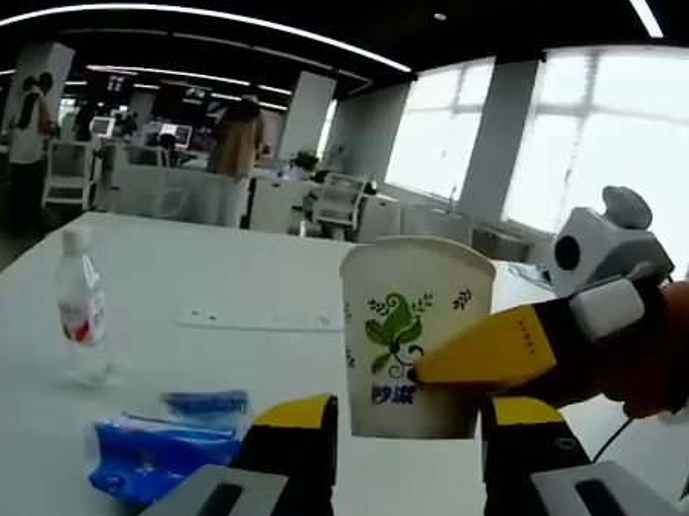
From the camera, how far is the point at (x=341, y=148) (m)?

6.08m

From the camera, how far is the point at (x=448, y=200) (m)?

3.38m

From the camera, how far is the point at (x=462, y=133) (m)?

3.33m

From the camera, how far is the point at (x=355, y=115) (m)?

5.82m

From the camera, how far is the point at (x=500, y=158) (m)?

2.74m

